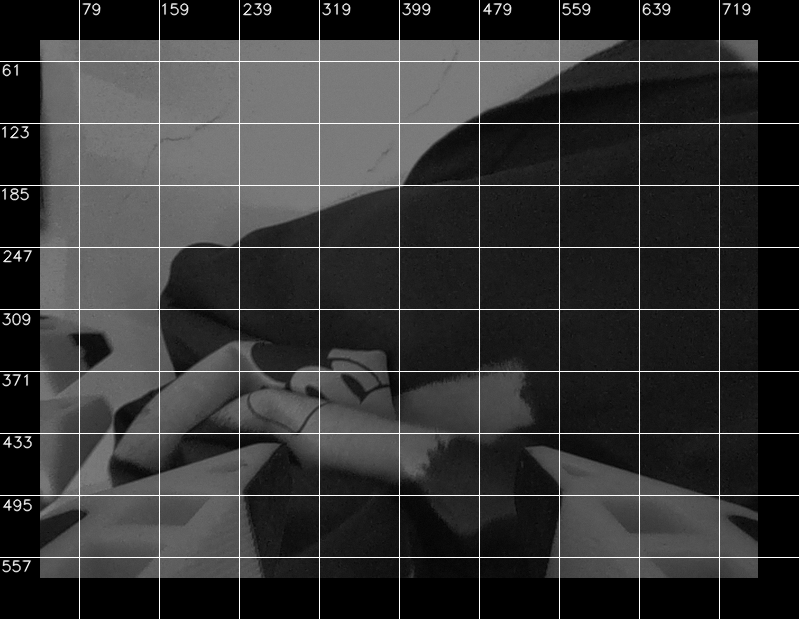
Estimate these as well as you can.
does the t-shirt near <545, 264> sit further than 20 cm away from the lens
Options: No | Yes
No
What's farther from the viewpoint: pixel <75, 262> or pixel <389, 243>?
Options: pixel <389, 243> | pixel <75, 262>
pixel <75, 262>
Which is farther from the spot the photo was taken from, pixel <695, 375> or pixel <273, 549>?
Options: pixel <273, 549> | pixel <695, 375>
pixel <695, 375>
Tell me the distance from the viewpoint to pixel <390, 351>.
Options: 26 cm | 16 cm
16 cm
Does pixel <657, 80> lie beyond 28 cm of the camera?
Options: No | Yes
No
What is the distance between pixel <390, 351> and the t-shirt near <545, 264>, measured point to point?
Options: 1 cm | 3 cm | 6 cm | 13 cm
6 cm
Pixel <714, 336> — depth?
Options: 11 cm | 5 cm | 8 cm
11 cm
